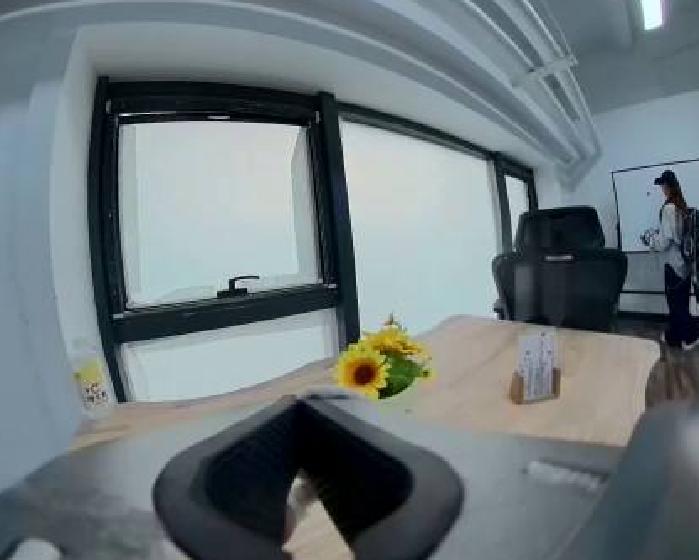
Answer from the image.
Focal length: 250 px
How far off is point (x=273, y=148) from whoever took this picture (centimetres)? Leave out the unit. 93.2
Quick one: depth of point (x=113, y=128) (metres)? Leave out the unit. 0.537
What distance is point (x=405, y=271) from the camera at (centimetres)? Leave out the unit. 136.6
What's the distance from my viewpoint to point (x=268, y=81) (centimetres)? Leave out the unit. 80.4
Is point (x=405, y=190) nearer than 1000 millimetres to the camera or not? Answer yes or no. No.
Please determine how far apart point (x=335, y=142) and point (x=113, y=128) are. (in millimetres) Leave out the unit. 865
